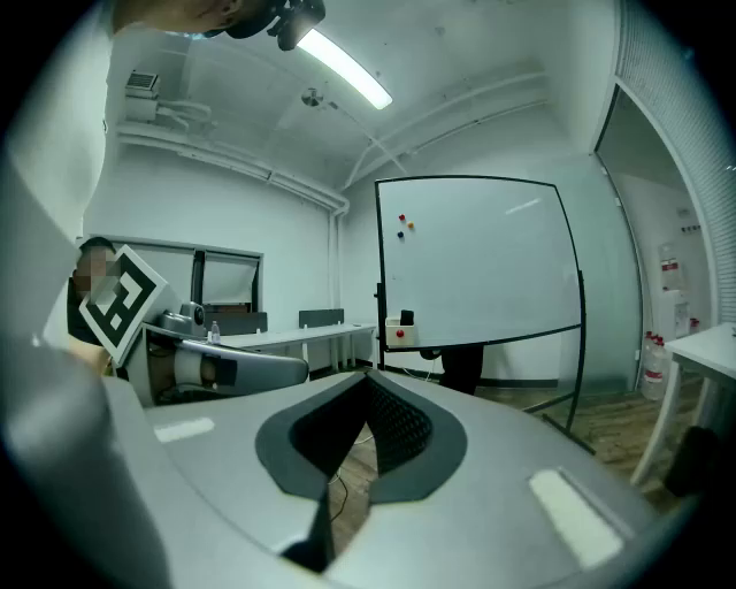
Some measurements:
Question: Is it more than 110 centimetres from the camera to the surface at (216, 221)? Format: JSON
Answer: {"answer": true}

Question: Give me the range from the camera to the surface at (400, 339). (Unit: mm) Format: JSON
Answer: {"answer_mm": 684}

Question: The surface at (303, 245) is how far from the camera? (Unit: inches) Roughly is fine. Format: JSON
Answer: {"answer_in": 101}

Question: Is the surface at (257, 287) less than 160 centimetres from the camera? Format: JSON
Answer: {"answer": false}

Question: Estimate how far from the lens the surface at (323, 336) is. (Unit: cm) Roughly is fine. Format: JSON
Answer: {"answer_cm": 192}

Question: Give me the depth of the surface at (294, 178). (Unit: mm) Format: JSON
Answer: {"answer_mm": 2039}

